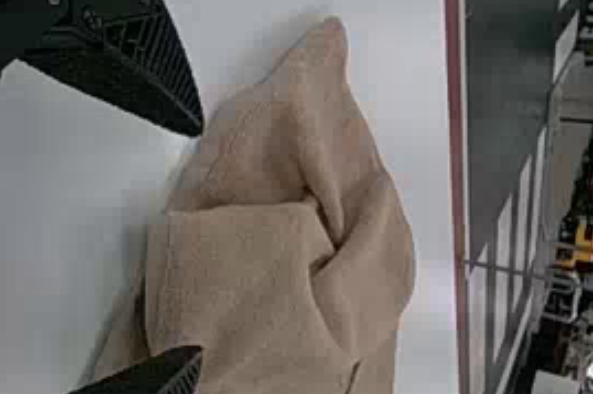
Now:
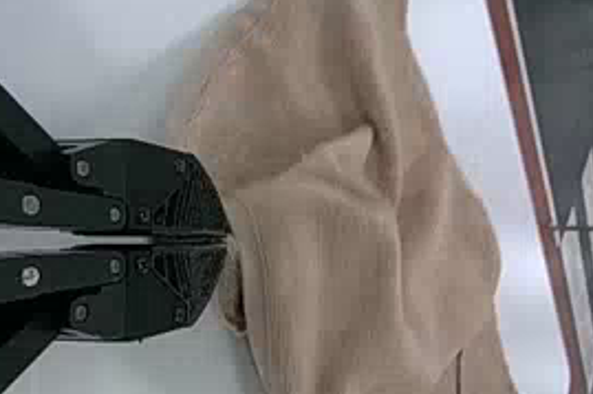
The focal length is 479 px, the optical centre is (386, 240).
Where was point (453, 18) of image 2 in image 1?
[417, 86]
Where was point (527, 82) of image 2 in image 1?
[465, 123]
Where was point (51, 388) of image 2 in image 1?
[37, 379]
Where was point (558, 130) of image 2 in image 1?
[485, 172]
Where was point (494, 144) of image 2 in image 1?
[431, 196]
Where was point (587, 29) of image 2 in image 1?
[526, 85]
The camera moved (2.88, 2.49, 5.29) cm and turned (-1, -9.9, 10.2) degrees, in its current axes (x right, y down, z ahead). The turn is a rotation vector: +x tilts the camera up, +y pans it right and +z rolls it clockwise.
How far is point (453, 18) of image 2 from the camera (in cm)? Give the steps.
In image 1: (417, 86)
Lens distortion: small
Corrected for the turn = (417, 86) rotated by (1, 9.9, -10.2) degrees = (472, 63)
Parallax in y = 63 − 18 = 45 px
Pixels from centre = 63 − 240 = -177 px
Depth = (focal length × move down − pixels from centre × move ahead) / parallax = (479 × 2.49 − (-177) × 5.29) / 45 = (1192.71 − (-936.33)) / 45 = 2129.04 / 45 = 47.3 cm
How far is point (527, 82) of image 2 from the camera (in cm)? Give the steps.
In image 1: (465, 123)
Lens distortion: small
Corrected for the turn = (465, 123) rotated by (1, 9.9, -10.2) degrees = (529, 89)
Parallax in y = 89 − 82 = 7 px, too small to triangulate
Depth by eye ≈ 309.4 cm
